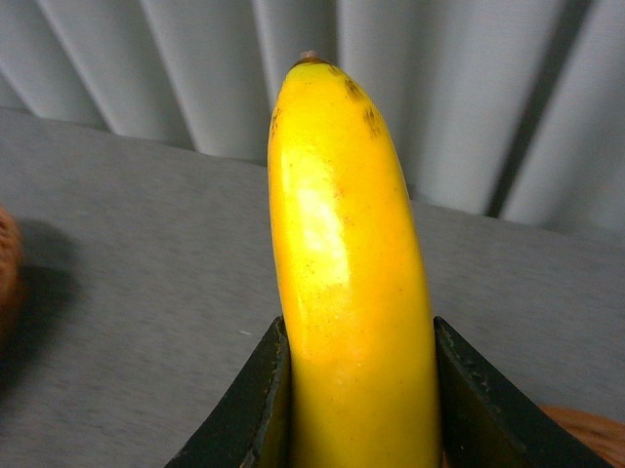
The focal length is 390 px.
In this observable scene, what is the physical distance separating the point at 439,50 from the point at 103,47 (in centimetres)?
36.9

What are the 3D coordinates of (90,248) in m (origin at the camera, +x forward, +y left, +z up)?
(0.406, 0.234, -0.010)

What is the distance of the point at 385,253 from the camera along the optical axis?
7.9 centimetres

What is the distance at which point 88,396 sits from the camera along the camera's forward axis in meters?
0.306

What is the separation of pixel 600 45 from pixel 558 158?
9.8 cm

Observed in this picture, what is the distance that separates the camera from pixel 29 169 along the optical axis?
50.5 cm

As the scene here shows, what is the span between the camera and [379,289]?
0.077m

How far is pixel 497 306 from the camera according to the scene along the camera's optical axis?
1.051 ft

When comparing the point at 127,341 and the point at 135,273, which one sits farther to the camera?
the point at 135,273

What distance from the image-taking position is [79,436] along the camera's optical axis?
0.943ft

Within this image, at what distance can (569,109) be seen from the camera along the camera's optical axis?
29.2 cm

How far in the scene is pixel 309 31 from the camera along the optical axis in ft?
1.112

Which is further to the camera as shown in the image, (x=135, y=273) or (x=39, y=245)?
(x=39, y=245)

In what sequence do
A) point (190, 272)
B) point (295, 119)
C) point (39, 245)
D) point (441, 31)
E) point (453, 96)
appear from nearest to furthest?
point (295, 119) → point (441, 31) → point (453, 96) → point (190, 272) → point (39, 245)

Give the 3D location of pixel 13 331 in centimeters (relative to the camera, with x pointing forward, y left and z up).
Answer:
(35.1, 27.3, -8.5)

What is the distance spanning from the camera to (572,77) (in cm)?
27.4

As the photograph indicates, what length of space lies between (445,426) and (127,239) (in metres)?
0.396

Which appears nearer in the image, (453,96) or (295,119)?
(295,119)

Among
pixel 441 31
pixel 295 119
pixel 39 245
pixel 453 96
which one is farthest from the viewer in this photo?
pixel 39 245

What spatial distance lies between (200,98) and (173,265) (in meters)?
0.189

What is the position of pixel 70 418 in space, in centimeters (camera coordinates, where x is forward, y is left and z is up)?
(29.6, 18.6, -13.9)

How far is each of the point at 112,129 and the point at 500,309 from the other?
53.2 centimetres

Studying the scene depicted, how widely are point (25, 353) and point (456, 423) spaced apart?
38.4cm
